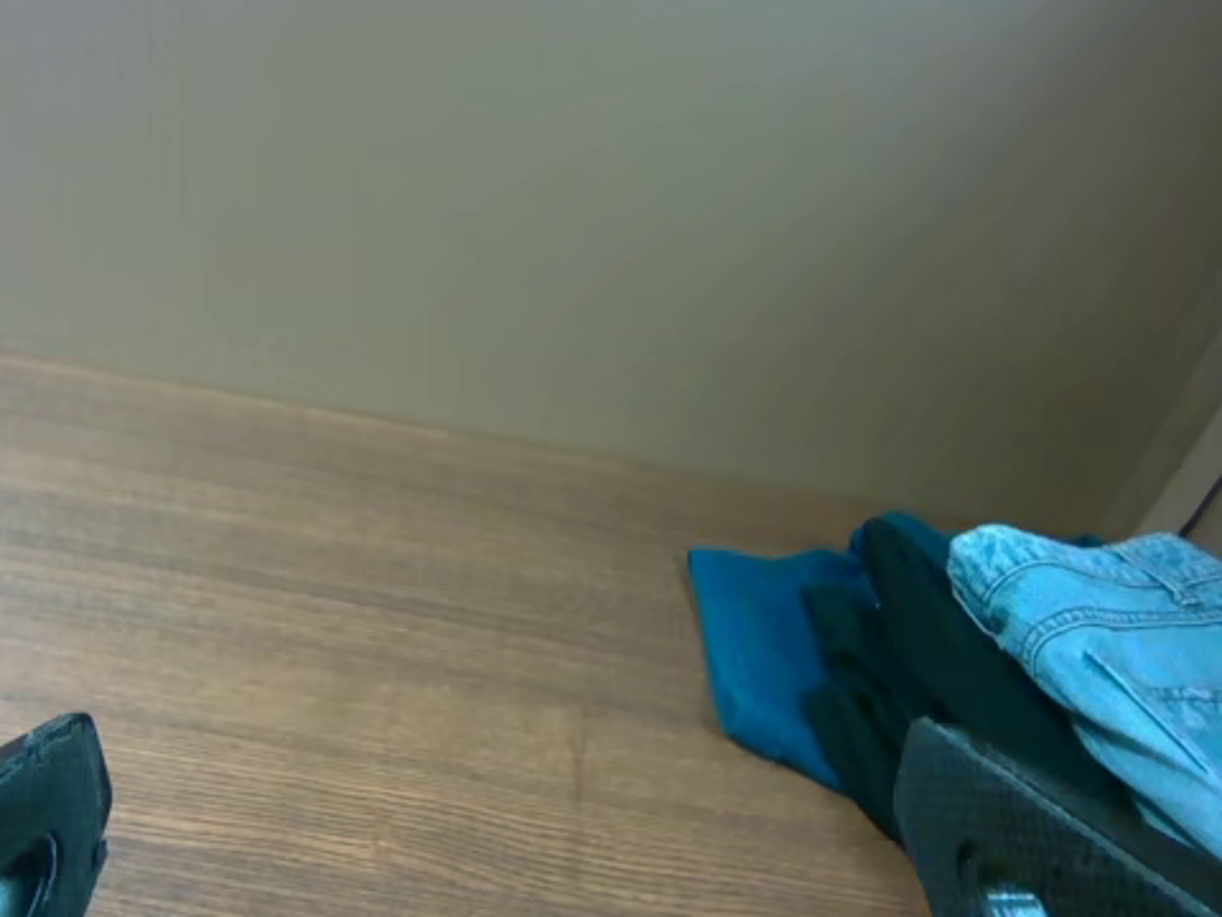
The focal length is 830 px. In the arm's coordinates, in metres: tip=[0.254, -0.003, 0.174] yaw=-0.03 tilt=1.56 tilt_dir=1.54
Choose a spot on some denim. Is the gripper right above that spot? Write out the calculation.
Denim: at (1187, 666)
Going straight down, the gripper lands: below the picture
Offset right in the picture ≈ 0.345 m
Offset up in the picture ≈ 0.242 m
Picture right, in the arm's axes = (cos(yaw), sin(yaw)) = (cos(-0.03), sin(-0.03)) = (1.000, -0.030)
Picture up, in the arm's axes = (-sin(yaw), cos(yaw)) = (0.030, 1.000)
Move = offset right × picture right + offset up × picture up = 0.345 × (1.000, -0.030) + 0.242 × (0.030, 1.000) = (0.352, 0.232) m
Goal = tip + move = (0.254, -0.003) + (0.352, 0.232) = (0.606, 0.229) m
Distance to move = √(0.352² + 0.232²) = 0.422 m
Lined up (within 0.02 m)? 0.422 ≥ 0.02, so no
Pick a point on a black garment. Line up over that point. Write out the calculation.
Black garment: at (945, 676)
Going straight down, the gripper lands: below the picture
Offset right in the picture ≈ 0.218 m
Offset up in the picture ≈ 0.223 m
Picture right, in the arm's axes = (cos(yaw), sin(yaw)) = (cos(-0.03), sin(-0.03)) = (1.000, -0.030)
Picture up, in the arm's axes = (-sin(yaw), cos(yaw)) = (0.030, 1.000)
Move = offset right × picture right + offset up × picture up = 0.218 × (1.000, -0.030) + 0.223 × (0.030, 1.000) = (0.225, 0.216) m
Goal = tip + move = (0.254, -0.003) + (0.225, 0.216) = (0.479, 0.213) m
Distance to move = √(0.225² + 0.216²) = 0.312 m
Lined up before moving (within 0.02 m)? 0.312 ≥ 0.02, so no
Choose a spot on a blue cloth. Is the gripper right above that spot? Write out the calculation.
Blue cloth: at (765, 663)
Going straight down, the gripper lands: below the picture
Offset right in the picture ≈ 0.159 m
Offset up in the picture ≈ 0.268 m
Picture right, in the arm's axes = (cos(yaw), sin(yaw)) = (cos(-0.03), sin(-0.03)) = (1.000, -0.030)
Picture up, in the arm's axes = (-sin(yaw), cos(yaw)) = (0.030, 1.000)
Move = offset right × picture right + offset up × picture up = 0.159 × (1.000, -0.030) + 0.268 × (0.030, 1.000) = (0.167, 0.263) m
Goal = tip + move = (0.254, -0.003) + (0.167, 0.263) = (0.421, 0.260) m
Distance to move = √(0.167² + 0.263²) = 0.312 m
Lined up (within 0.02 m)? 0.312 ≥ 0.02, so no
